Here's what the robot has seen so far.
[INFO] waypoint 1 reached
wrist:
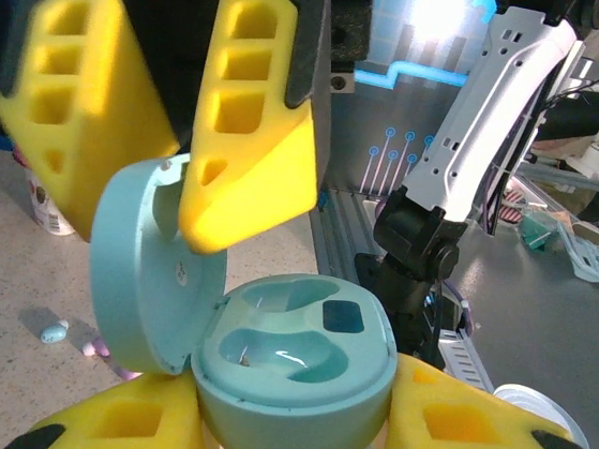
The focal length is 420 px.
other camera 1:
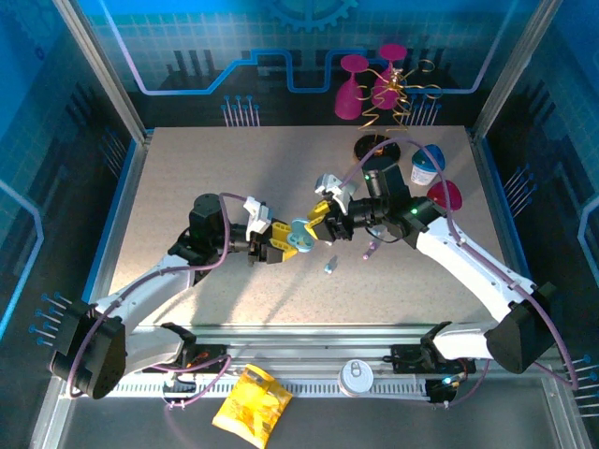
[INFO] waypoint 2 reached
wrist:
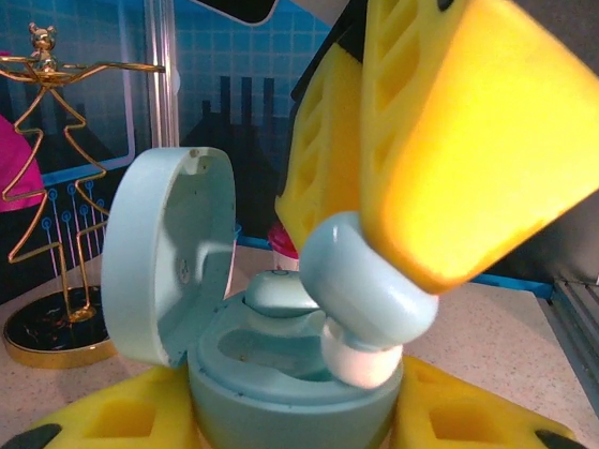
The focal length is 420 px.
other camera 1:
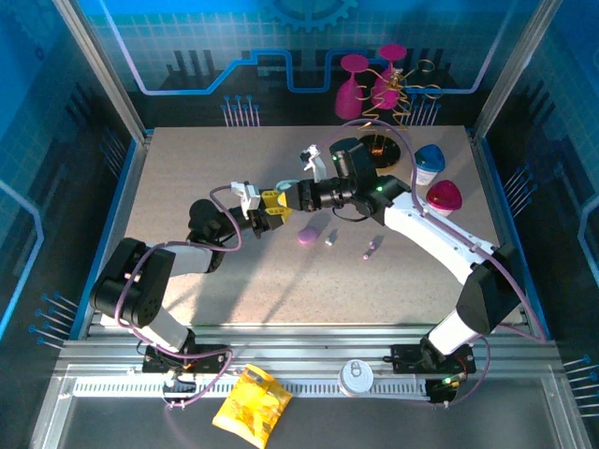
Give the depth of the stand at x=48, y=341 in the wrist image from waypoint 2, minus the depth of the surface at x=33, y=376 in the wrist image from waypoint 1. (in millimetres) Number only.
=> 100
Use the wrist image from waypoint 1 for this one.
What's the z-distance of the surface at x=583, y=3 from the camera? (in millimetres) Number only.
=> 339
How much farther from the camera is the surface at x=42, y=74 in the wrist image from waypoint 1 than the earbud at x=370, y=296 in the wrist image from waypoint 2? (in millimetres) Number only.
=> 41
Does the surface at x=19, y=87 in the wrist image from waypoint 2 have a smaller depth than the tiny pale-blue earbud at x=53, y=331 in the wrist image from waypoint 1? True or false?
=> false
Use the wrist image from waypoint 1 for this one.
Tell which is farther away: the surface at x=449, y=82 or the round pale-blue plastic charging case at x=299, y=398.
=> surface at x=449, y=82
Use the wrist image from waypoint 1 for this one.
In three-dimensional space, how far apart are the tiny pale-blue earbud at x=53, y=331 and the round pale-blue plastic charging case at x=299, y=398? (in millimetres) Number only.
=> 378
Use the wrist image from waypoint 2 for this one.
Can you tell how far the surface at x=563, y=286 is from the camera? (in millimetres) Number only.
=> 672
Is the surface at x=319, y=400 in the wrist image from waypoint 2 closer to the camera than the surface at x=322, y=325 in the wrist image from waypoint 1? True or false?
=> true
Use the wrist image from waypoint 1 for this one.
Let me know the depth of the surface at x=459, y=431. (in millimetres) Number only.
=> 69
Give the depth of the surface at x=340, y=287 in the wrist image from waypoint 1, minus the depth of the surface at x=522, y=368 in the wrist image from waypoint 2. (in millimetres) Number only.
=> -371
